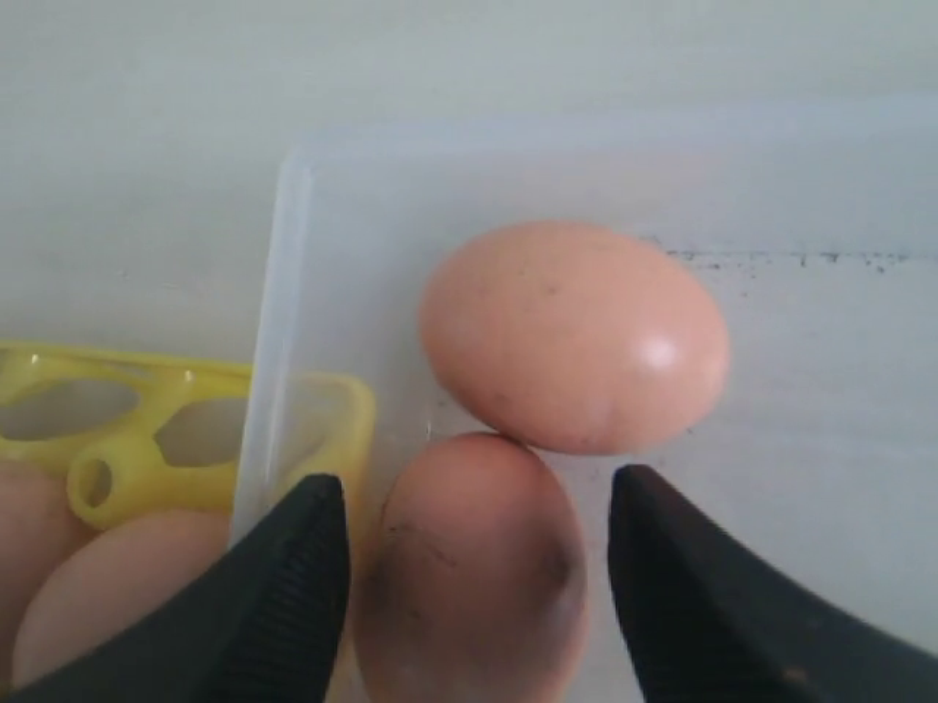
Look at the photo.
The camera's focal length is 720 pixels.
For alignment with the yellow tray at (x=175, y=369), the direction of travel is left.
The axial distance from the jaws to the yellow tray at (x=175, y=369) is 5 centimetres.
